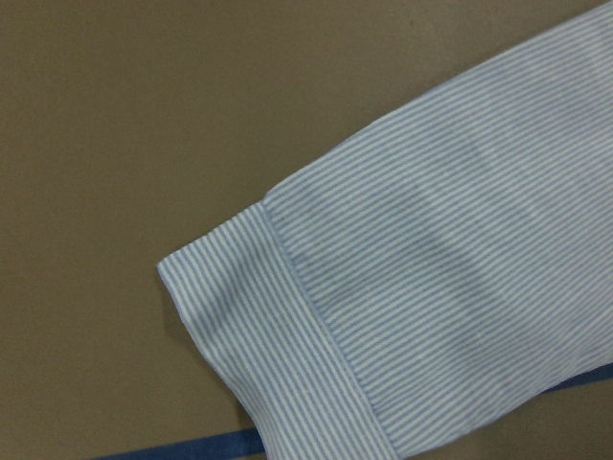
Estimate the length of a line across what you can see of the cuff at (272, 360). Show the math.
Actual size ≈ 4.0 cm
Edge pixels: (228, 384), (327, 331)
Apparent size = √((327 - 228)² + (384 - 331)²) = 112 px
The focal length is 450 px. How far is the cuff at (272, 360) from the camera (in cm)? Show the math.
Depth = focal length · actual size / apparent size = 450 · 4.0 / 112 = 16.1 cm
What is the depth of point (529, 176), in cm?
18.4
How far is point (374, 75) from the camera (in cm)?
17.6
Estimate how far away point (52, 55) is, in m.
0.152
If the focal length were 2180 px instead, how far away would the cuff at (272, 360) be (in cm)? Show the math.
Depth = focal length · actual size / apparent size = 2180 · 4.0 / 112 = 77.9 cm
